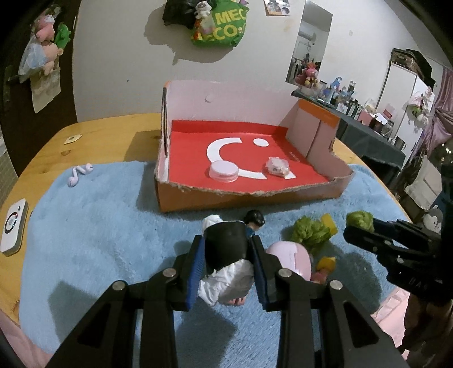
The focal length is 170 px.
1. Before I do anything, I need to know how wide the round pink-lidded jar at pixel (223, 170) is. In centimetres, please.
~3.9 centimeters
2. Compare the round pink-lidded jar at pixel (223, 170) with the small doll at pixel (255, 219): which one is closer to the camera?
the small doll
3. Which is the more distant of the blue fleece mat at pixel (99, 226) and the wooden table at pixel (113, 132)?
the wooden table
